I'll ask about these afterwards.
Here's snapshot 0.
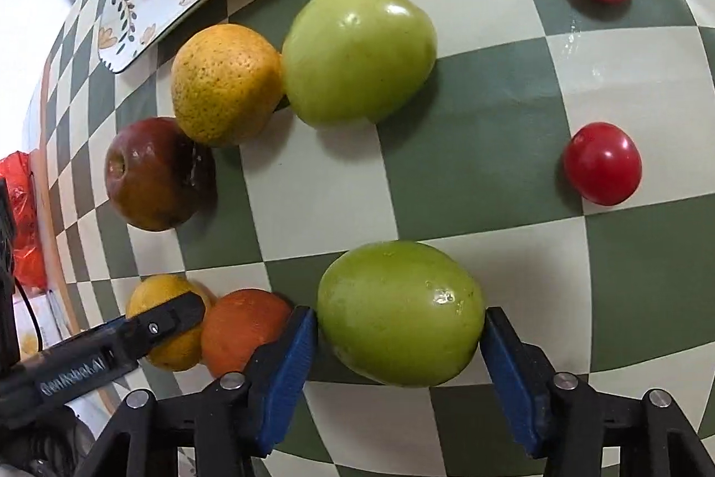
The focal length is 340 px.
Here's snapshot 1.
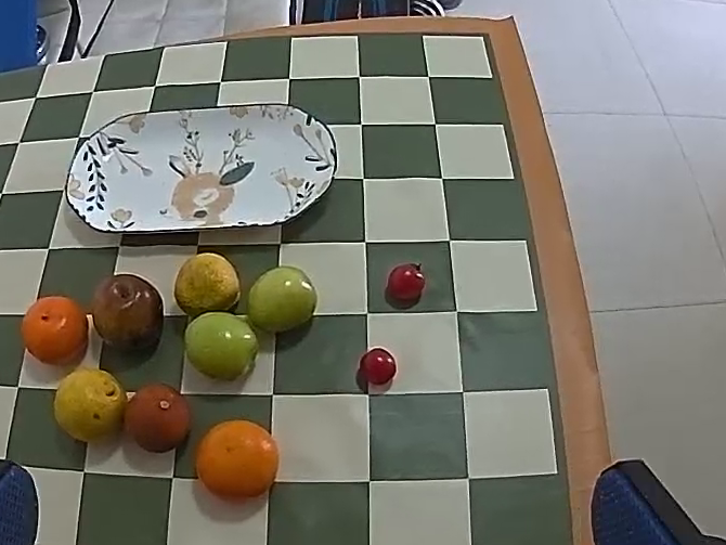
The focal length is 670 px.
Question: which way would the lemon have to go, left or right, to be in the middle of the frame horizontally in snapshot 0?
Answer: Right

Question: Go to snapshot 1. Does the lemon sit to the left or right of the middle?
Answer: Left

